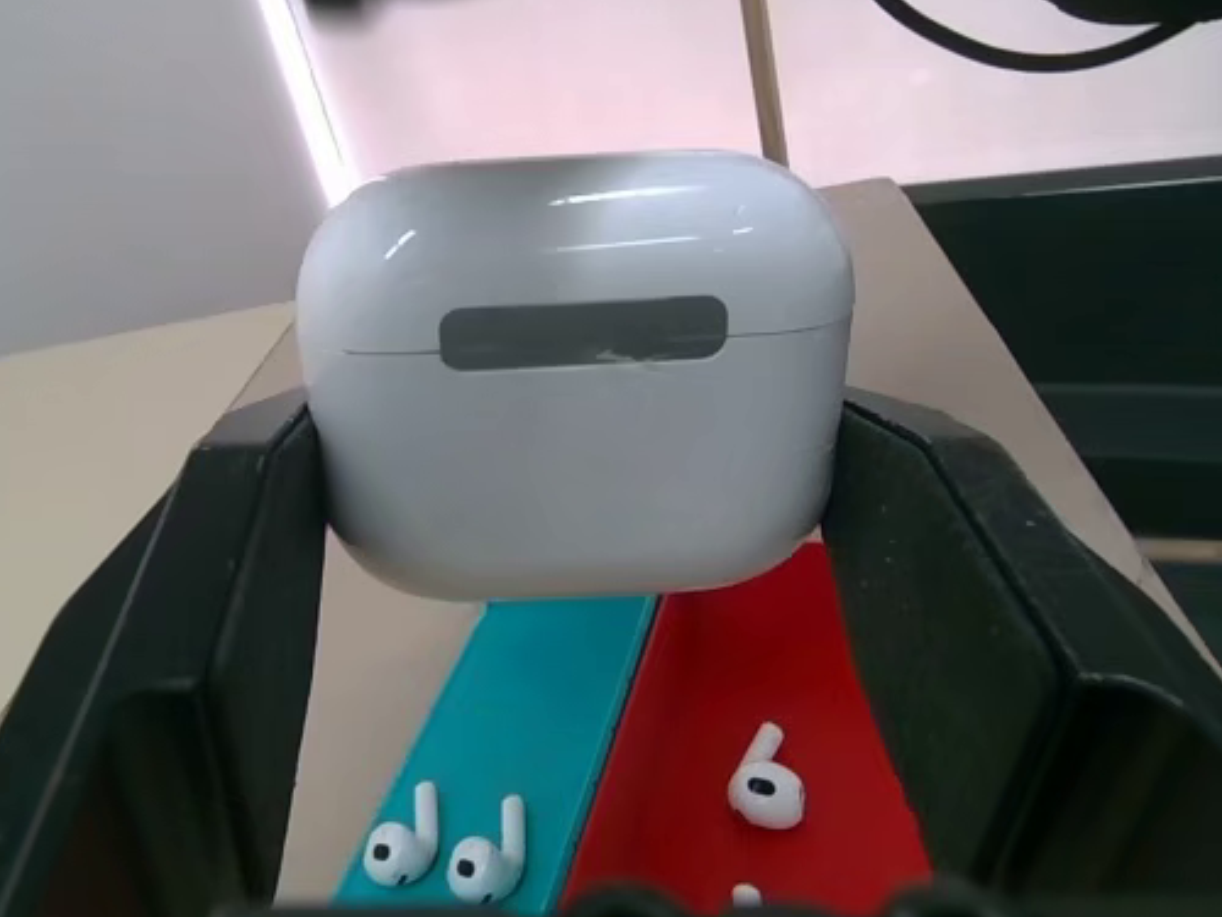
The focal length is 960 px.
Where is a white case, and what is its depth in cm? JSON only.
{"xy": [573, 360], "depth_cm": 8.5}
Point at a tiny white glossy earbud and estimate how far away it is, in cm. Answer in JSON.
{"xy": [763, 788], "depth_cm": 23.1}
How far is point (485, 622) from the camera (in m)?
0.320
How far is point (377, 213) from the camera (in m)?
0.085
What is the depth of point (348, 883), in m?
0.240
